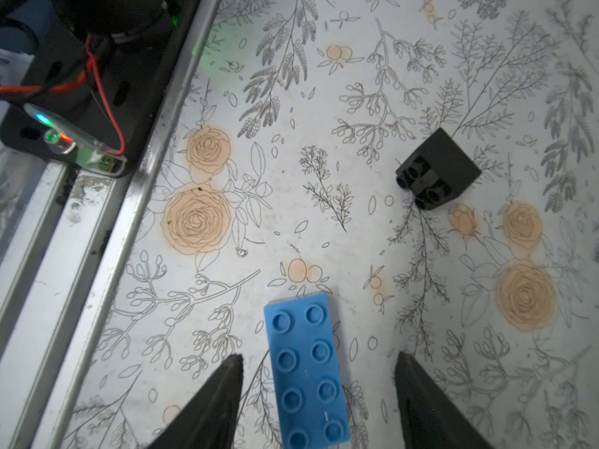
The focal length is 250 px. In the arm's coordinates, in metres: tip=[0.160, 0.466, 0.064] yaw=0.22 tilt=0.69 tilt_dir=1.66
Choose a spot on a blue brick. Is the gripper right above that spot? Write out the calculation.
Blue brick: pixel (303, 356)
Going straight down, the gripper lands at: (313, 350)
Error right in the picture ≈ -0.004 m
Error up in the picture ≈ -0.003 m
Picture right, in the arm's axes = (cos(yaw), sin(yaw)) = (cos(0.22), sin(0.22)) = (0.976, 0.218)
Picture up, in the arm's axes = (-sin(yaw), cos(yaw)) = (-0.218, 0.976)
Move = error right × picture right + error up × picture up = -0.004 × (0.976, 0.218) + (-0.003) × (-0.218, 0.976) = (-0.003, -0.004) m
Target = tip + move = (0.160, 0.466) + (-0.003, -0.004) = (0.157, 0.462) m
Distance to move = √((-0.003)² + (-0.004)²) = 0.005 m
Lined up (within 0.02 m)? 0.005 < 0.02, so yes
